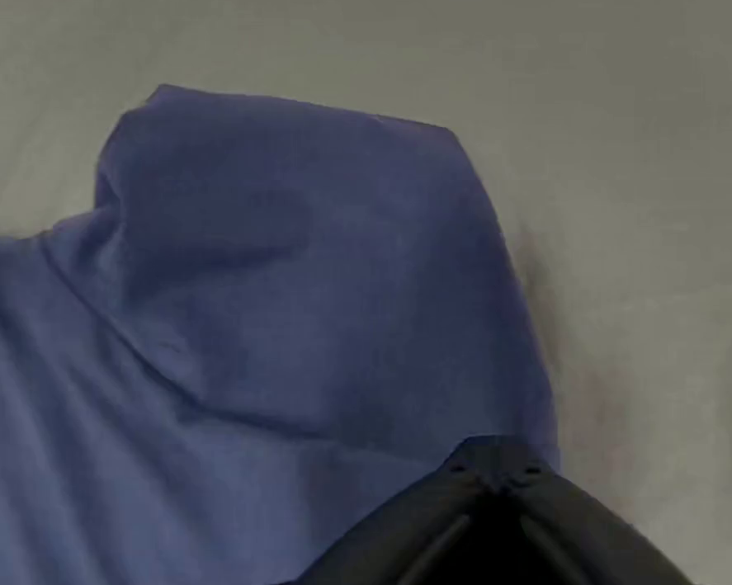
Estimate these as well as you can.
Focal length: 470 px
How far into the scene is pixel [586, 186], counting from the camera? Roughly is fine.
It's 18 cm away.

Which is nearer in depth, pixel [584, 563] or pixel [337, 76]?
Pixel [584, 563] is nearer the lens.

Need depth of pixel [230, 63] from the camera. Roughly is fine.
About 25 cm.

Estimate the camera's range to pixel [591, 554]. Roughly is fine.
It's about 6 cm away.

